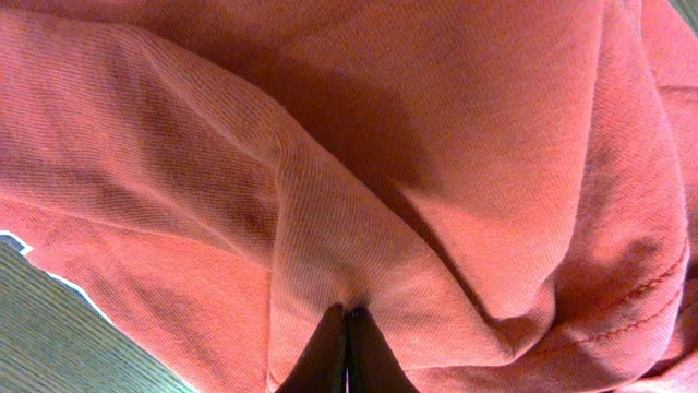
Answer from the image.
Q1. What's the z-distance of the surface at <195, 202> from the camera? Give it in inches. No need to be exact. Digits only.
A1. 3

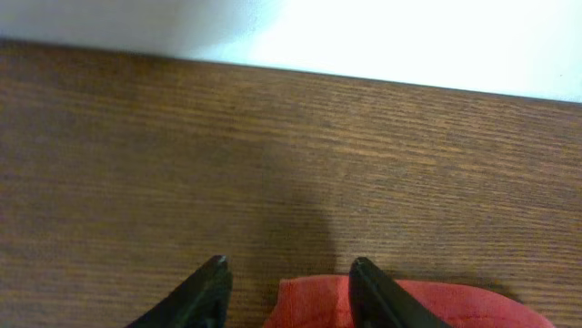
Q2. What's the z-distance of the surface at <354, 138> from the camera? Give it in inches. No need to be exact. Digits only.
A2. 5

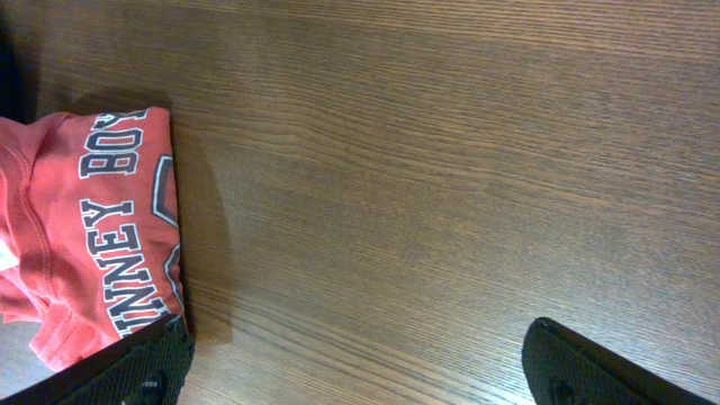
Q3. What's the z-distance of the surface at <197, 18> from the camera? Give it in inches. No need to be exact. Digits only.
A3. 12

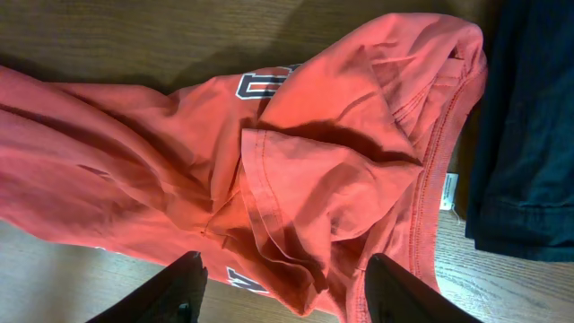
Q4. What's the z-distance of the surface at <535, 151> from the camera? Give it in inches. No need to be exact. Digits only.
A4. 7

